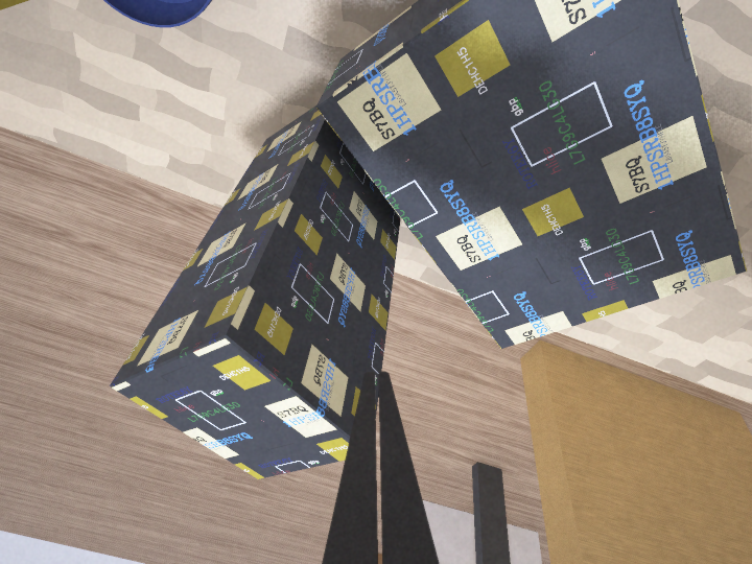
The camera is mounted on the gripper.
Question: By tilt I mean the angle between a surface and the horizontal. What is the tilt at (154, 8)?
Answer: roughly 66°

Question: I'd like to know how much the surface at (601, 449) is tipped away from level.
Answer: roughly 90°

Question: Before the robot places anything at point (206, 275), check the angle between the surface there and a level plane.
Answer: roughly 90°

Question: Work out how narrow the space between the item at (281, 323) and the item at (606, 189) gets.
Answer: roughly 1.4 cm

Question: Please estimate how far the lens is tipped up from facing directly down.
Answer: roughly 43°

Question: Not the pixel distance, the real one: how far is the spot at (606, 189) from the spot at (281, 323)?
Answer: roughly 19.4 cm

